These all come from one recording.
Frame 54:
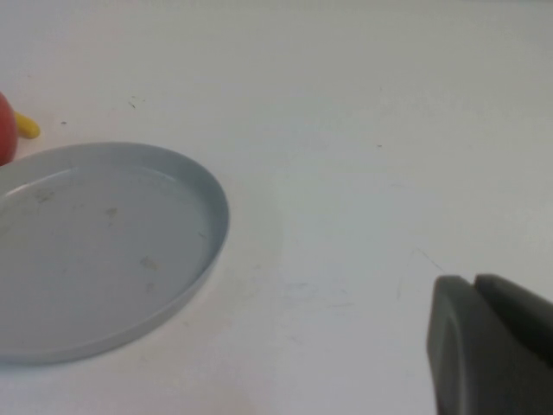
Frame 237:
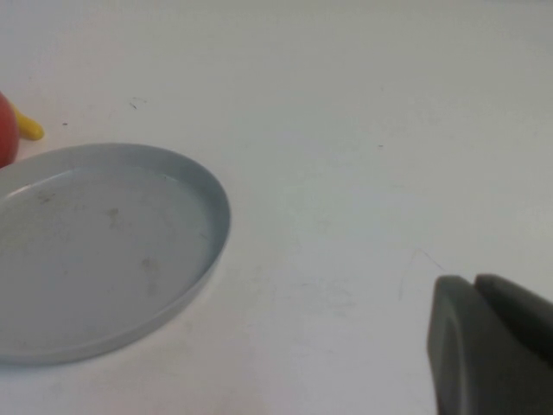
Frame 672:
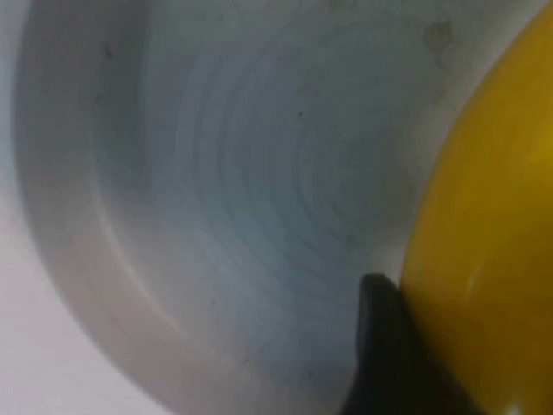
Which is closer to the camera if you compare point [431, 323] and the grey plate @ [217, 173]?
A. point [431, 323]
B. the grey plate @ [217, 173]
A. point [431, 323]
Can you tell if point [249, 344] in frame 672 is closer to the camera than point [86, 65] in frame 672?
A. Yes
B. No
B. No
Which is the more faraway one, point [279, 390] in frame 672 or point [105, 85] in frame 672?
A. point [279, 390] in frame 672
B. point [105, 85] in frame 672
A. point [279, 390] in frame 672
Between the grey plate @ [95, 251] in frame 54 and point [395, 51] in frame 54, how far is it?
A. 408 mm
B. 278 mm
A. 408 mm
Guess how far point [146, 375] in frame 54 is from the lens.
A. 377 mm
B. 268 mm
B. 268 mm
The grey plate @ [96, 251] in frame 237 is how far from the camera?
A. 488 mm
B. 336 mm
B. 336 mm
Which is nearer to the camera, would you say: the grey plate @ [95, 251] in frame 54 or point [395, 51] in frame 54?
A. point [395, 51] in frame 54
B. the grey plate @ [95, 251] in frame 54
B. the grey plate @ [95, 251] in frame 54
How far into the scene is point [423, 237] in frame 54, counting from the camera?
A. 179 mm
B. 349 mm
B. 349 mm
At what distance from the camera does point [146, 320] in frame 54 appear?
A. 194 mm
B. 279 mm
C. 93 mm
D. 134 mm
B. 279 mm
